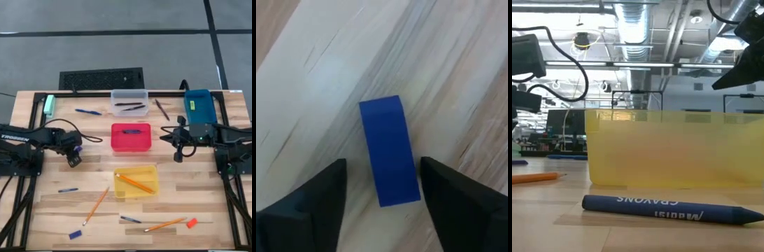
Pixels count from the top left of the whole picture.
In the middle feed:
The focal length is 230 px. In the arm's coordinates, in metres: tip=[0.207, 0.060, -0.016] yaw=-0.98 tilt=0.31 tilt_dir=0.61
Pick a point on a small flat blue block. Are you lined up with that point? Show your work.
Small flat blue block: pixel (389, 151)
Where the gripper would land: (383, 167)
Gap right in the picture: about 0.003 m
Gap up in the picture: about 0.009 m
Picture right, in the arm's axes = (cos(yaw), sin(yaw)) = (cos(-0.98), sin(-0.98)) = (0.557, -0.830)
Picture up, in the arm's axes = (-sin(yaw), cos(yaw)) = (0.830, 0.557)
Move = gap right * picture right + gap up * picture up = 0.003 * (0.557, -0.830) + 0.009 * (0.830, 0.557) = (0.009, 0.003) m
Goal = tip + move = (0.207, 0.060) + (0.009, 0.003) = (0.216, 0.063) m
Distance to move = sqrt(0.009^2 + 0.003^2) = 0.009 m
Lined up (within 0.02 m)? 0.009 < 0.02, so yes
